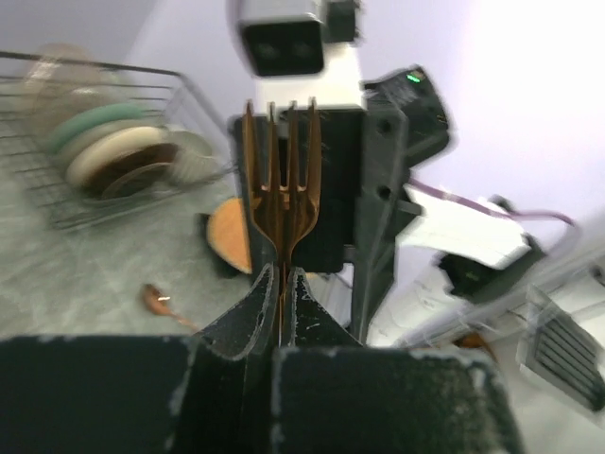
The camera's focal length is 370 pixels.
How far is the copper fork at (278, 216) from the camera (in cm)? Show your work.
Real size ≈ 2.3 cm
Opposite edges: (252, 217), (317, 216)
Size in pixels = √((317 - 252)² + (217 - 216)²) = 65 px
Depth = focal length × real size / size in pixels = 370 × 2.3 / 65 = 13.1 cm
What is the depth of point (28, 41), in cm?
58.5
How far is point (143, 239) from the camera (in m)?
0.616
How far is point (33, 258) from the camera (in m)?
0.477
